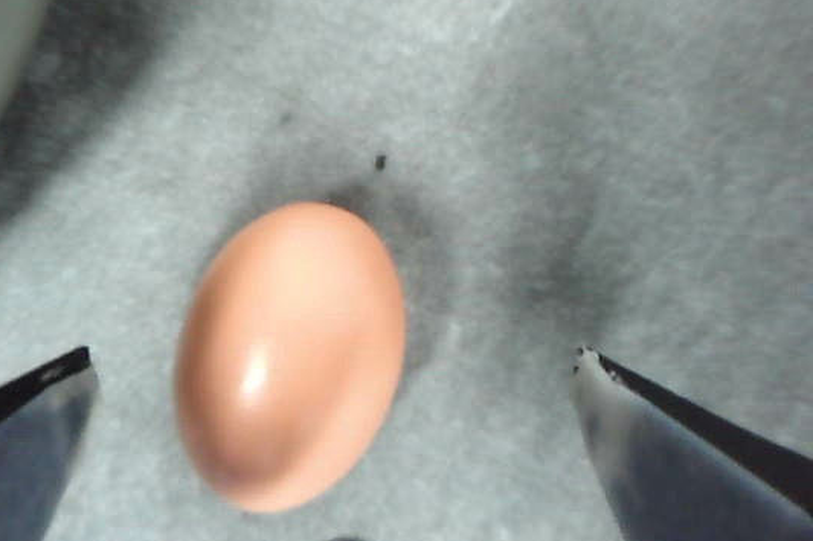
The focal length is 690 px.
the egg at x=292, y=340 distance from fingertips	0.015 metres
